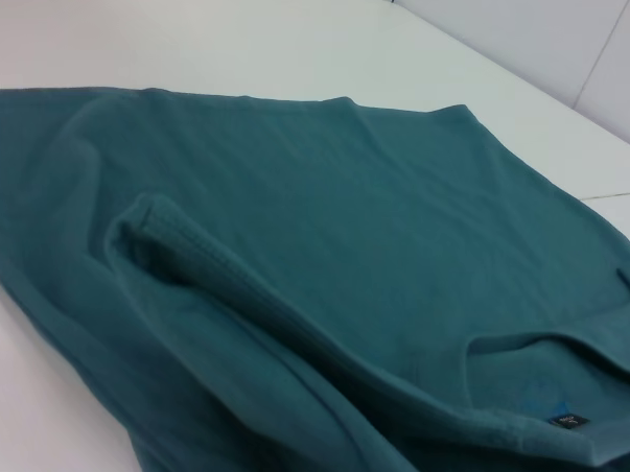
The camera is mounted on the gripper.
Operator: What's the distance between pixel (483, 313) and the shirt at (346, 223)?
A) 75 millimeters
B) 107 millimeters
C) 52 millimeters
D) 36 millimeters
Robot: B) 107 millimeters
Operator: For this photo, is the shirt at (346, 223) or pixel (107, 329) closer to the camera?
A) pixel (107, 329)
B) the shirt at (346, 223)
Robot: A) pixel (107, 329)
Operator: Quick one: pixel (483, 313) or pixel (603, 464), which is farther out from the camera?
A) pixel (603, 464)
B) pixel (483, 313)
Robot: B) pixel (483, 313)
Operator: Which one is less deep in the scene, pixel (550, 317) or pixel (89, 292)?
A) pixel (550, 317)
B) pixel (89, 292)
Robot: B) pixel (89, 292)
